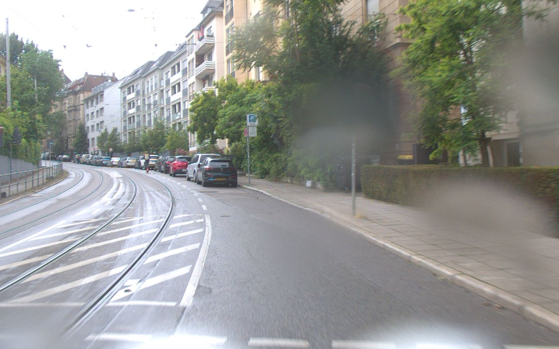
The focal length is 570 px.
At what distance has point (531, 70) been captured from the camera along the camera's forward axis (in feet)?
41.8

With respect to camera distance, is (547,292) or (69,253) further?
(69,253)

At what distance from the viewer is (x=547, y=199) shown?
959 cm

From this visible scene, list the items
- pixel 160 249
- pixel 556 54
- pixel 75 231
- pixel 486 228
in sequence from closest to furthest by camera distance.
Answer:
1. pixel 160 249
2. pixel 486 228
3. pixel 556 54
4. pixel 75 231

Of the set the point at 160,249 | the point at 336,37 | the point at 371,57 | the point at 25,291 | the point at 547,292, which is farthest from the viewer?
the point at 336,37

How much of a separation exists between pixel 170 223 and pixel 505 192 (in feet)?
26.1

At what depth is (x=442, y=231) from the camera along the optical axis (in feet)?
37.1

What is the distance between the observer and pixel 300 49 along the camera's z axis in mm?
29569

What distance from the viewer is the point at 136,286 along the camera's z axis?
746 centimetres

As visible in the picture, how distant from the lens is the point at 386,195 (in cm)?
1669

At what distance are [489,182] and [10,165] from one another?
33068mm

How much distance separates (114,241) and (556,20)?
1088 centimetres

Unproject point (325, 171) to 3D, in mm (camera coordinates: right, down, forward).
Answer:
(1941, -114, 24282)

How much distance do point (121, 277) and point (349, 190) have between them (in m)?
15.3

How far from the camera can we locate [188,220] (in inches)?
601

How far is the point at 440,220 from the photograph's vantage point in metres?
13.0

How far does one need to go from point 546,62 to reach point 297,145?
14.2m

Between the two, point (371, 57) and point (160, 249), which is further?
point (371, 57)

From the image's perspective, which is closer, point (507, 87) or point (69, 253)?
point (69, 253)

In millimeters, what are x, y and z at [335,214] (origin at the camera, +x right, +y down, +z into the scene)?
(1498, 1009, 15248)

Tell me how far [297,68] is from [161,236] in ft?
47.3

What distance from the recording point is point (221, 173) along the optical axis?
2899 centimetres

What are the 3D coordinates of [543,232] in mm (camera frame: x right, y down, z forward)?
(4496, 945, 9719)
